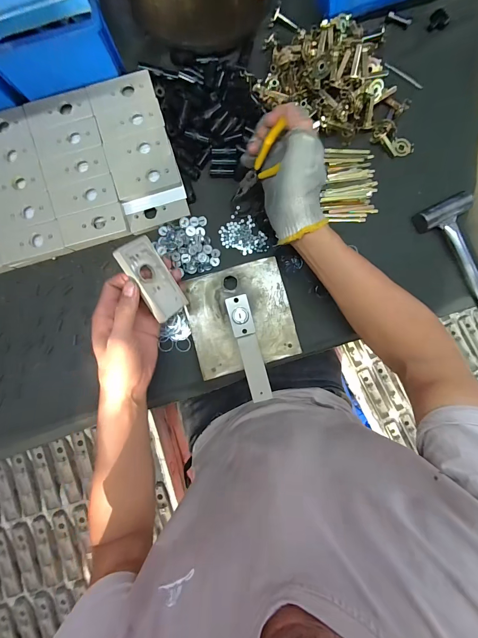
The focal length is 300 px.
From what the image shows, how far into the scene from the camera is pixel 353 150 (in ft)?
1.513

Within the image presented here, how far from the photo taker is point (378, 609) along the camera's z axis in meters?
0.187

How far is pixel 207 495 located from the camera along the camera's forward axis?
415 millimetres

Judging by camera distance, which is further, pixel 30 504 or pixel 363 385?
pixel 363 385

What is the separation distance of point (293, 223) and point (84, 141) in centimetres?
33.4

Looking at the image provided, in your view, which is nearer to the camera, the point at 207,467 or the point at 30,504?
the point at 207,467

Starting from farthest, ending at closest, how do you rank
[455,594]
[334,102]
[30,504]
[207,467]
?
[30,504], [207,467], [334,102], [455,594]

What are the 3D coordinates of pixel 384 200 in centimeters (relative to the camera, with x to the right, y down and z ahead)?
(22.2, -18.1, 45.7)

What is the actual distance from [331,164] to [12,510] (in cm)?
96.7

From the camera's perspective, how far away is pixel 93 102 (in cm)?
43.3

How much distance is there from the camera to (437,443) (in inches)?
11.10

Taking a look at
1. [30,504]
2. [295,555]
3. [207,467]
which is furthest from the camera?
[30,504]

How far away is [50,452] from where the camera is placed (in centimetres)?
67.3

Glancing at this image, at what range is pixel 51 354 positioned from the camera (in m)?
0.461

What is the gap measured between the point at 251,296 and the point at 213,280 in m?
0.060

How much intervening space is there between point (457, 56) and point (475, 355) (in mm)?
737

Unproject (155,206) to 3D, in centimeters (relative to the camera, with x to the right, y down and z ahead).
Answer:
(-12.4, -16.9, 44.7)

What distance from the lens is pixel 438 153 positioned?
455mm

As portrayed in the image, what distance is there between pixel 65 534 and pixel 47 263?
0.618 m

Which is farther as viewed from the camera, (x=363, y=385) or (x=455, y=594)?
(x=363, y=385)

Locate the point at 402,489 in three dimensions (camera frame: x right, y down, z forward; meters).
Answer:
(0.150, 0.156, 0.274)

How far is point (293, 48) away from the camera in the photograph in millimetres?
431

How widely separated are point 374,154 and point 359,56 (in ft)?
0.410
